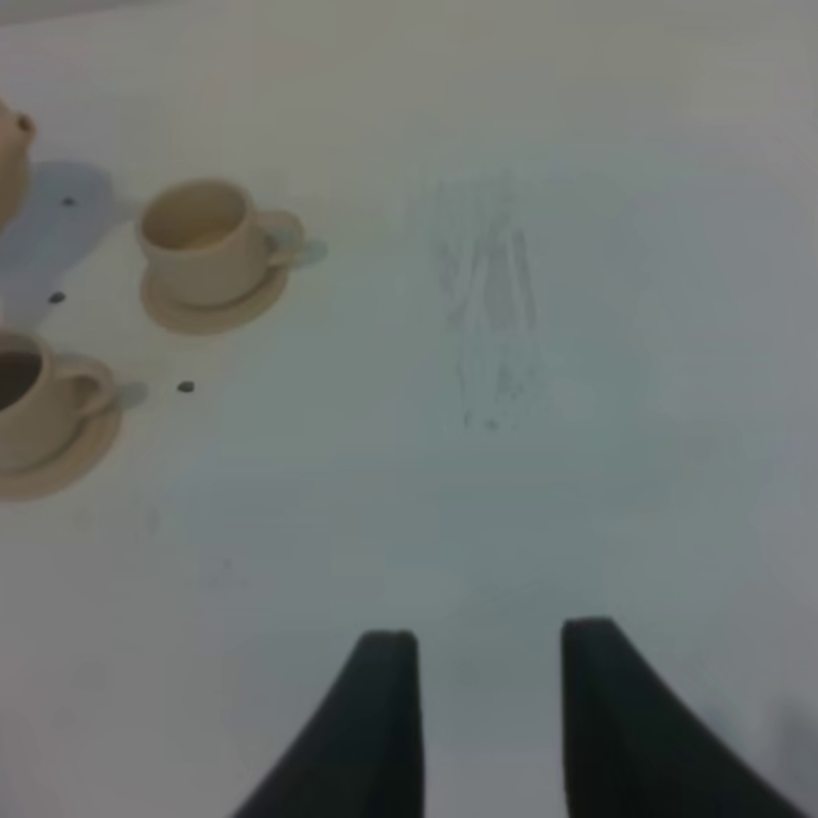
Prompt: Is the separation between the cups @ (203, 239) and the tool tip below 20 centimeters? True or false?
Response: false

